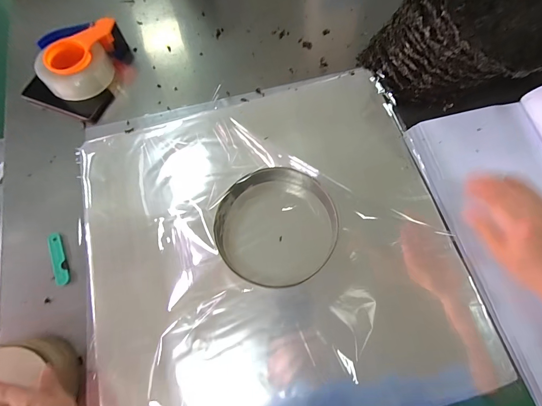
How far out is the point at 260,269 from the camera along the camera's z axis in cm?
44.6

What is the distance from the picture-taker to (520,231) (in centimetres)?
31.1

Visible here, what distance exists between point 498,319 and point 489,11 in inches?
17.16

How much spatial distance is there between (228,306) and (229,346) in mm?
57

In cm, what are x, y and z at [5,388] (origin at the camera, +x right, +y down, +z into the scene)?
(-31.9, 22.3, 35.0)

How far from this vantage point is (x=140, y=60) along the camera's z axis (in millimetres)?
628

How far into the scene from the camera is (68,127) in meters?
0.570

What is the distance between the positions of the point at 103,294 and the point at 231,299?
0.201m

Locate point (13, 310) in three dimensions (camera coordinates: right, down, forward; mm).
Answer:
(-405, 169, 457)

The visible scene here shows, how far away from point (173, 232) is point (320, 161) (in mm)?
271

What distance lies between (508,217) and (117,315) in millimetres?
530

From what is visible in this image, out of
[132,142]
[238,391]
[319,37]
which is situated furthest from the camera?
[319,37]

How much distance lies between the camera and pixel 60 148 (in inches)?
21.96

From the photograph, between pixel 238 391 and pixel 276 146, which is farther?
pixel 276 146

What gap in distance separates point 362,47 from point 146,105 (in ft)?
1.505

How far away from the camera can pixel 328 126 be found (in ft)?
1.726

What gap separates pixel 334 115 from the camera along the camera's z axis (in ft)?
1.743

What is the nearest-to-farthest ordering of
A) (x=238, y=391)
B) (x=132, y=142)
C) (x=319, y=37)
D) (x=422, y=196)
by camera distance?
(x=238, y=391) → (x=422, y=196) → (x=132, y=142) → (x=319, y=37)

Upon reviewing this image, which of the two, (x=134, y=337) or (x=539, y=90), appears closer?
(x=134, y=337)

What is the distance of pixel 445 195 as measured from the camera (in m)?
0.481

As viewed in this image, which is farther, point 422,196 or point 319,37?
point 319,37

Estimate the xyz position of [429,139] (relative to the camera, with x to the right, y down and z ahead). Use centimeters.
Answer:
(27.9, -11.3, 51.1)

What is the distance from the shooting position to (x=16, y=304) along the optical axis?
1.511 ft
